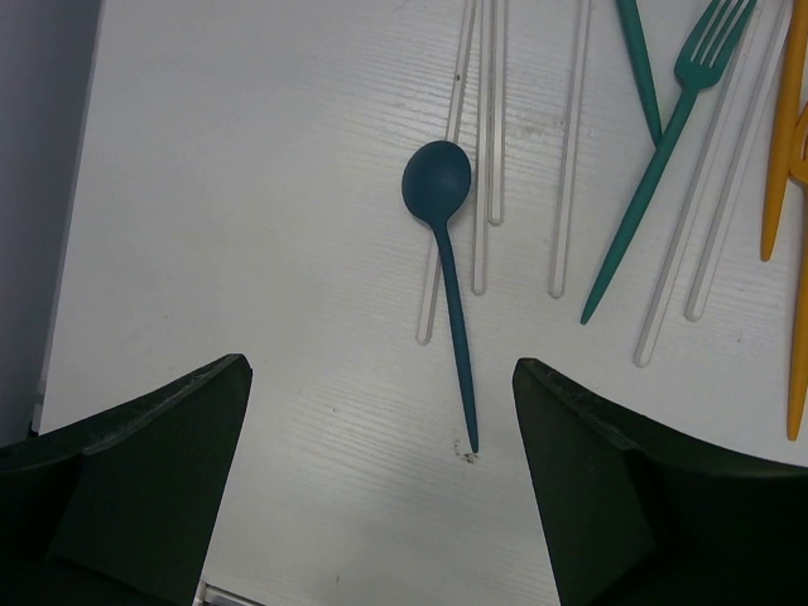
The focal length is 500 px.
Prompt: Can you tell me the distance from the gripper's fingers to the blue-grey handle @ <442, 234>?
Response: 13 centimetres.

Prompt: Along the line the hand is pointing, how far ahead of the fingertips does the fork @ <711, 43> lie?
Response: 18 centimetres.

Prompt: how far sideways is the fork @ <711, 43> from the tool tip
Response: Right by 16 centimetres.

